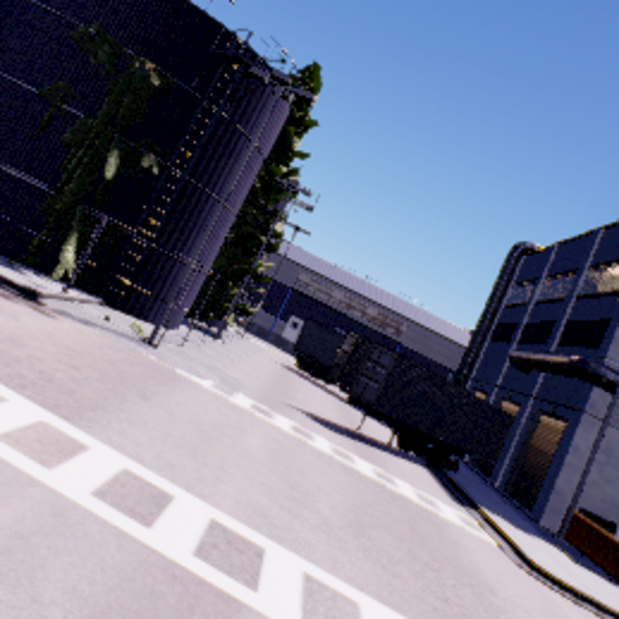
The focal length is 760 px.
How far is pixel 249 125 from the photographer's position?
108 feet

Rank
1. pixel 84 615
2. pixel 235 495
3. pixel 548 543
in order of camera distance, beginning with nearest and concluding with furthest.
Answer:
1. pixel 84 615
2. pixel 235 495
3. pixel 548 543

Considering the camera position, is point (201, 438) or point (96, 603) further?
point (201, 438)

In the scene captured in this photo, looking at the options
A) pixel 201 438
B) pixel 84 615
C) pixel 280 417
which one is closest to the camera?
pixel 84 615

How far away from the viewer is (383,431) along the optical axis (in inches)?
1731

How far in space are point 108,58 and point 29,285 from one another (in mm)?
10008

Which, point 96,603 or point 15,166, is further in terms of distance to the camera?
point 15,166

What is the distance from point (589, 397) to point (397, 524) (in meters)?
19.8

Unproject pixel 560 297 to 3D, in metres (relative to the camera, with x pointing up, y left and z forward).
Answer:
(1.18, -14.34, 46.78)

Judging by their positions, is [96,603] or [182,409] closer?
[96,603]

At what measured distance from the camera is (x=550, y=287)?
50115 millimetres

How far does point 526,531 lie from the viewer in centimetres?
2915

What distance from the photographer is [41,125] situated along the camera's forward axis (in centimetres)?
2731

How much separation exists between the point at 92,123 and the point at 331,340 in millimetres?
30029

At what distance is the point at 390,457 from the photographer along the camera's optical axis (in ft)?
106

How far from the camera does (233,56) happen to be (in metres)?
28.7

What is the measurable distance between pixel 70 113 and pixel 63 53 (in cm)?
234

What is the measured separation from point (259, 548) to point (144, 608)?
12.5 feet

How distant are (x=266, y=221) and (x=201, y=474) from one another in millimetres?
35108

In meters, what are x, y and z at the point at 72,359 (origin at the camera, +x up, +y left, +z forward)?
(-0.99, 5.26, 17.06)

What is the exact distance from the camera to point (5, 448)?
9544 millimetres

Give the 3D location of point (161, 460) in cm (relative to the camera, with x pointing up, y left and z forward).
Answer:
(-229, 245, 1299)

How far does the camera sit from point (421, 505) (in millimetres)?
23918
